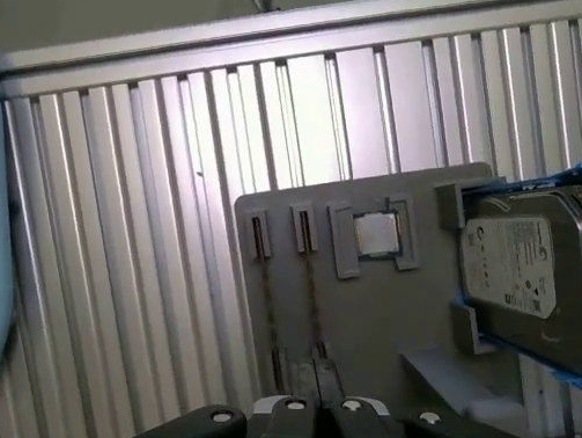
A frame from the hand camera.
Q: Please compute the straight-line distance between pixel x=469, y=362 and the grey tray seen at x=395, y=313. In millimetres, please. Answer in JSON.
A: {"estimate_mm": 74}
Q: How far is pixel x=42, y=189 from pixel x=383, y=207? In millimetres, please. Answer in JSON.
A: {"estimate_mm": 274}
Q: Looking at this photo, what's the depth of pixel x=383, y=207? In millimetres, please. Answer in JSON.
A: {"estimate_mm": 362}
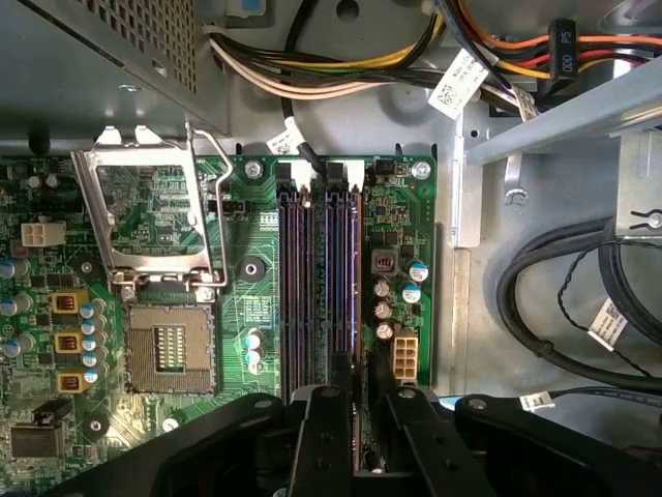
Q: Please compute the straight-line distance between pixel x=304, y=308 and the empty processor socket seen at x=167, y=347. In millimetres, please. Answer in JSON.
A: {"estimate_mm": 66}
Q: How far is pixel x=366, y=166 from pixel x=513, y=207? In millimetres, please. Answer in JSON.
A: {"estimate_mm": 74}
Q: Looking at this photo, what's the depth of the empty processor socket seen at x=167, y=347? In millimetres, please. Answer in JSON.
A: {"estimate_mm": 185}
